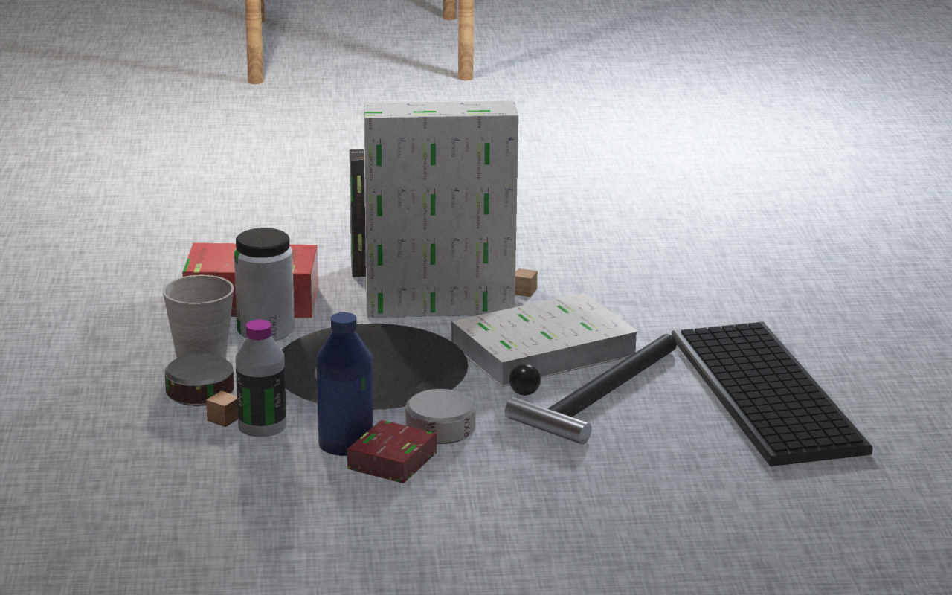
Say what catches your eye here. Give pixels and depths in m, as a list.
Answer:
- cup (199, 314): 2.577 m
- can (198, 378): 2.520 m

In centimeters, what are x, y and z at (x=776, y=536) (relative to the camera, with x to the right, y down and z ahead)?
(33.3, 26.5, 225.9)

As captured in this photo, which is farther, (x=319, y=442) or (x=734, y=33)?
(x=734, y=33)

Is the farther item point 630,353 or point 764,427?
point 630,353

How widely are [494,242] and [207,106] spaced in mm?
990

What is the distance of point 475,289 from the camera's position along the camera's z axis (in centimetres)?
276.2

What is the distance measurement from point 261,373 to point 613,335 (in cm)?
48.9

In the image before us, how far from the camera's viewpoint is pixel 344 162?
331.1cm

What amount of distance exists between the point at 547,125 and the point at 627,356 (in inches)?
35.53

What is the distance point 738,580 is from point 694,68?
1.767 meters

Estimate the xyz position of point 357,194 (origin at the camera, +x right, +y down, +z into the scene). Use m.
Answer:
(-0.165, -0.143, 2.841)

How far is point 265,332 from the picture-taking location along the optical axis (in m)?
2.417

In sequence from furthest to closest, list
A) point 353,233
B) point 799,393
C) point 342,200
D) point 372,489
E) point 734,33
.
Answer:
point 734,33, point 342,200, point 353,233, point 799,393, point 372,489

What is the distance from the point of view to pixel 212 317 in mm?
2585

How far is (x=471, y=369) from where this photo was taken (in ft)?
8.627

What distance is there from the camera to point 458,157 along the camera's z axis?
268.1cm

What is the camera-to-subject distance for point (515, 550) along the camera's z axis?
2226 mm

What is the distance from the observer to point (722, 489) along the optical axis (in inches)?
92.67
